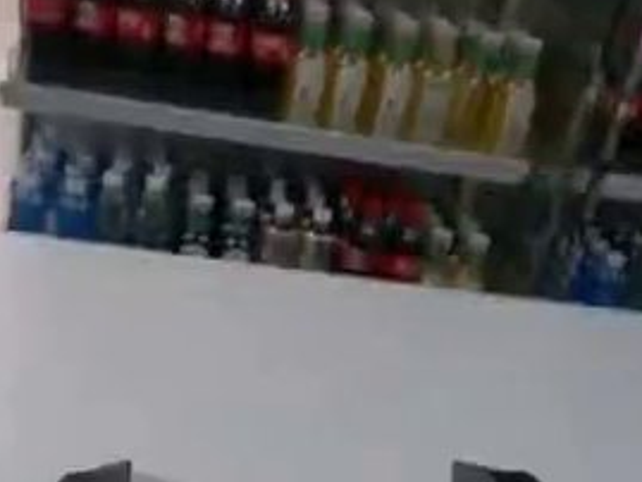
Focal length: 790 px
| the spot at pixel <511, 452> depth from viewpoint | 16.6 inches |
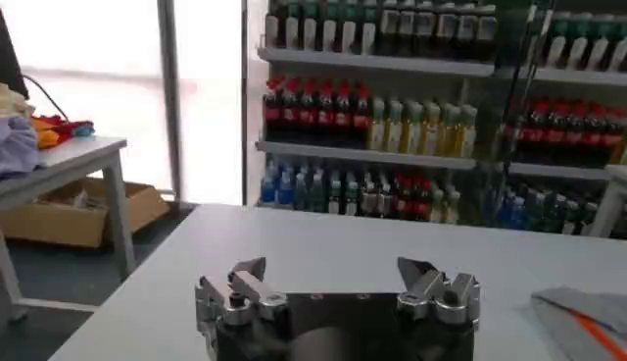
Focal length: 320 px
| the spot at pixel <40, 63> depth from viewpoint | 75.2 inches |
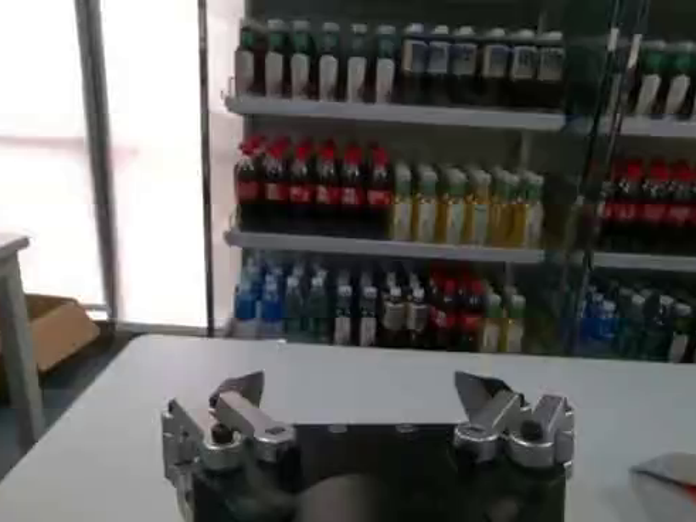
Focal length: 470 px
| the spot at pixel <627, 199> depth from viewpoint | 51.0 inches |
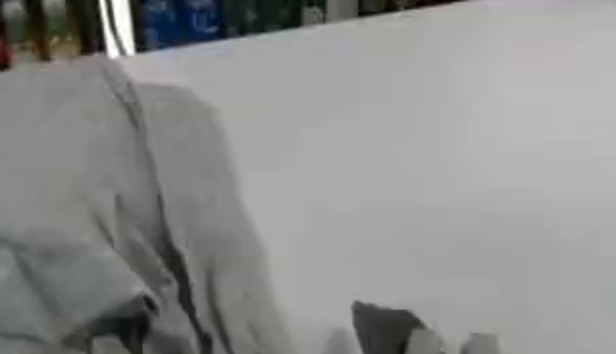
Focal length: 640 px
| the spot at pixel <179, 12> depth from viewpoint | 45.8 inches |
